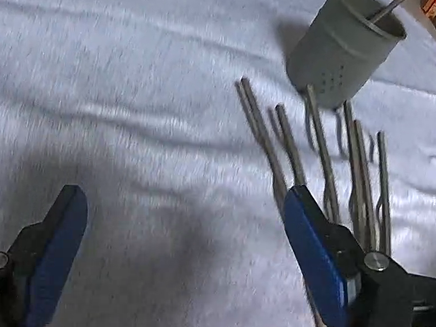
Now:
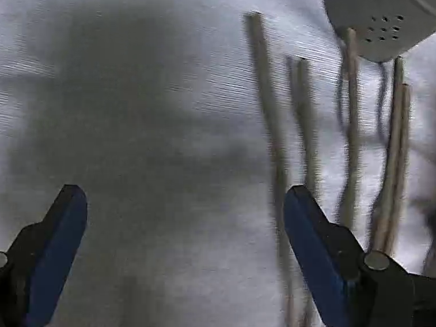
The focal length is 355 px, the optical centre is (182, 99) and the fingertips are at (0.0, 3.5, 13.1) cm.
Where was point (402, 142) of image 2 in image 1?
[360, 157]
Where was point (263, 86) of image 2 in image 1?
[255, 124]
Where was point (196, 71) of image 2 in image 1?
[206, 117]
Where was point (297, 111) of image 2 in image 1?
[281, 140]
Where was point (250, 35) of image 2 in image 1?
[241, 95]
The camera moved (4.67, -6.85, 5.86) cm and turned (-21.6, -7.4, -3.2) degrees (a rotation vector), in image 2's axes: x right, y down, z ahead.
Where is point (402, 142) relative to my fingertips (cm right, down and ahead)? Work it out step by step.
Match in image 1: (360, 157)
Lens distortion: noticeable, but triangulation still works here
Without the rotation = (360, 157) rotated by (21.6, 7.4, 3.2) degrees = (423, 33)
Parallax in y = 33 - 142 = -109 px
Pixels from centre = 33 - 99 = -66 px
Depth = (focal length · move down - pixels from centre · move ahead) / parallax = (355 · (-6.85) - (-66) · 5.86) / (-109) = (-2431.75 - (-386.76)) / (-109) = -2044.99 / (-109) = 18.8 cm
Right of the camera ≈ 13.6 cm
Down from the camera ≈ 2.6 cm
Offset = (right, down, depth) - fingertips = (13.6, 2.6, 18.8) - (0.0, 3.5, 13.1) = (13.6, -0.9, 5.7) cm
If I closed now, would that point be between the fingertips? no
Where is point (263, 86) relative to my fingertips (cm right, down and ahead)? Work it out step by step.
Match in image 1: (255, 124)
Lens distortion: small
Without the rotation = (255, 124) rotated by (21.6, 7.4, 3.2) degrees = (312, -9)
Parallax in y = -9 - 86 = -95 px
Pixels from centre = -9 - 99 = -108 px
Depth = (focal length · move down - pixels from centre · move ahead) / parallax = (355 · (-6.85) - (-108) · 5.86) / (-95) = (-2431.75 - (-632.88)) / (-95) = -1798.87 / (-95) = 18.9 cm
Right of the camera = (x - centre x) · depth / focal length = (263 - 182) · 18.9 / 355 = 4.3 cm
Down from the camera = (y - centre y) · depth / focal length = (86 - 99) · 18.9 / 355 = -0.7 cm
Offset = (right, down, depth) - fingertips = (4.3, -0.7, 18.9) - (0.0, 3.5, 13.1) = (4.3, -4.2, 5.8) cm
If I closed now, would that point be between the fingertips? no
